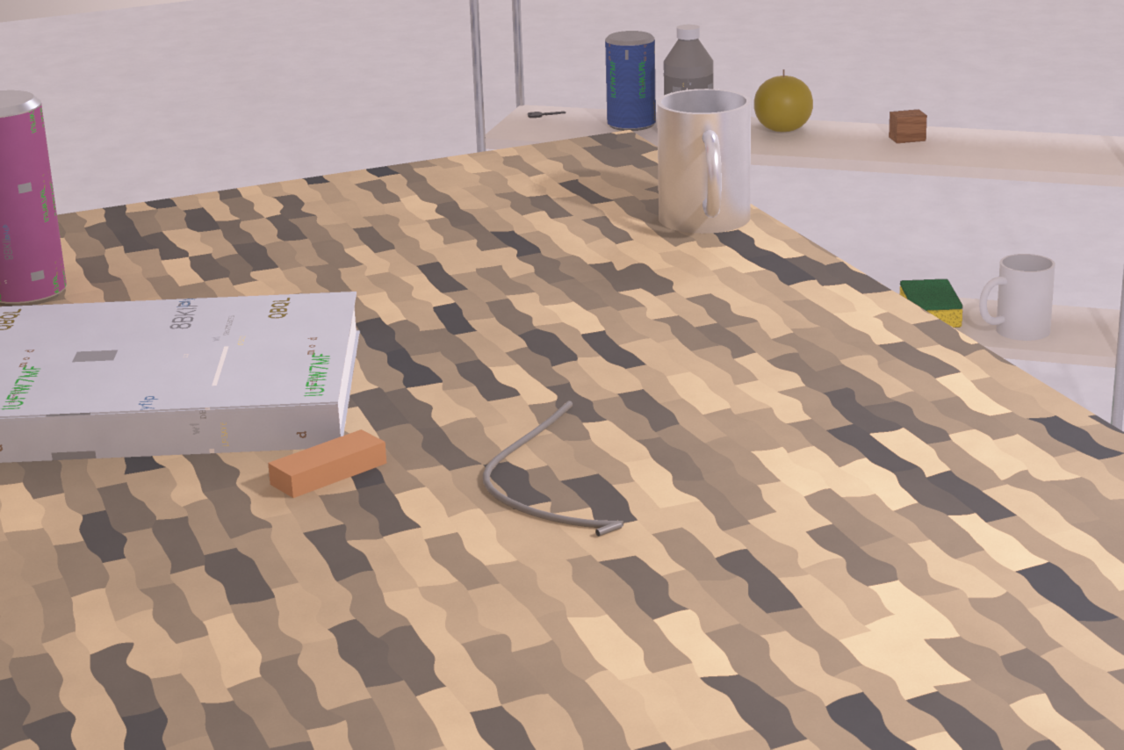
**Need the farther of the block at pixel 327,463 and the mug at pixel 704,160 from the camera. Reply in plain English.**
That's the mug.

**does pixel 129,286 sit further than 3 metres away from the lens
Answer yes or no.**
no

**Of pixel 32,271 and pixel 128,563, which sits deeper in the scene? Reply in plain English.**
The farther one is pixel 32,271.

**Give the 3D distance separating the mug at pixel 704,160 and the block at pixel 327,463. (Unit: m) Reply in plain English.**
Around 0.44 metres, point to point.

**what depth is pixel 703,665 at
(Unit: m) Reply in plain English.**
Pixel 703,665 sits about 0.88 metres away.

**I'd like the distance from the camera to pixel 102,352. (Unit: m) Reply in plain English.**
Looks like 1.16 metres.

